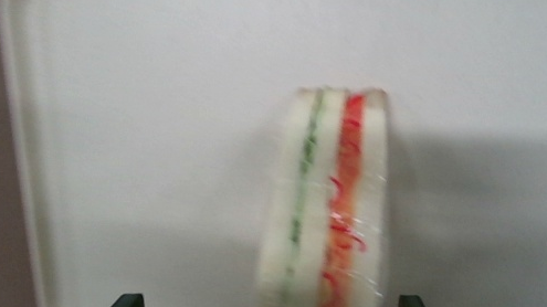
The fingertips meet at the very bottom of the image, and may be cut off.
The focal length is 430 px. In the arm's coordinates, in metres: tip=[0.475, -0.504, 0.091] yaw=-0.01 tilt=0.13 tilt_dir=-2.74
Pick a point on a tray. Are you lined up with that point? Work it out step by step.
Tray: pixel (149, 114)
Spot straight below the gripper: (281, 283)
Offset right in the picture: about -0.089 m
Offset up in the picture: about 0.061 m
Picture right, in the arm's axes = (cos(yaw), sin(yaw)) = (cos(-0.01), sin(-0.01)) = (1.000, -0.010)
Picture up, in the arm's axes = (-sin(yaw), cos(yaw)) = (0.010, 1.000)
Move = offset right * picture right + offset up * picture up = -0.089 * (1.000, -0.010) + 0.061 * (0.010, 1.000) = (-0.088, 0.062) m
Goal = tip + move = (0.475, -0.504) + (-0.088, 0.062) = (0.387, -0.442) m
Length of the move = sqrt((-0.088)^2 + 0.062^2) = 0.108 m
Lined up (within 0.02 m)? 0.108 >= 0.02, so no
